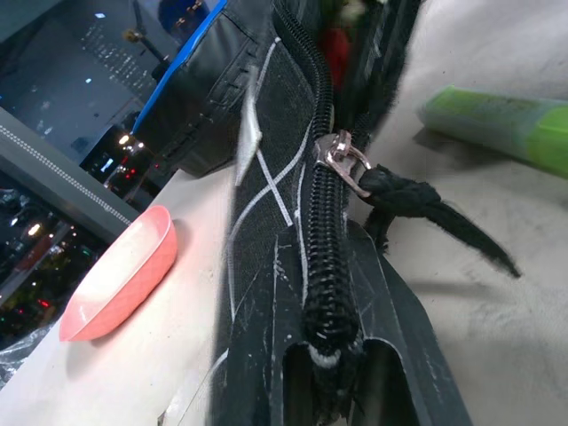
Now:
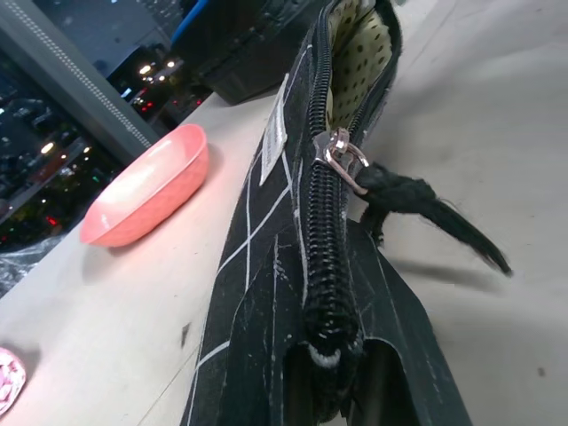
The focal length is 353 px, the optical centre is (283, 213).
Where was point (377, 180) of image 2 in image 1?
on the gripper
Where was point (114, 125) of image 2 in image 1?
[92, 207]
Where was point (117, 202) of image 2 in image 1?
[94, 293]
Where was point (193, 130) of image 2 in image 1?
[160, 212]
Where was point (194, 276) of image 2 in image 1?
[167, 363]
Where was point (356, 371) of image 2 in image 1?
on the gripper
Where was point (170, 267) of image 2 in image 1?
[147, 355]
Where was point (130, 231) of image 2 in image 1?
[109, 320]
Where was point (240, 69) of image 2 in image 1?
[198, 148]
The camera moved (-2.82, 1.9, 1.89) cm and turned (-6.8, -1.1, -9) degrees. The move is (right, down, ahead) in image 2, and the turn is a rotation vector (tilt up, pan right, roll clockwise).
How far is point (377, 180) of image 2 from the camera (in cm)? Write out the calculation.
Same point in image 1: it moves with the camera, so can't triangulate
Estimated depth ≈ 8.1 cm
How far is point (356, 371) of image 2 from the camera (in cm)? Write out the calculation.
Same point in image 1: it moves with the camera, so can't triangulate
Estimated depth ≈ 6.1 cm
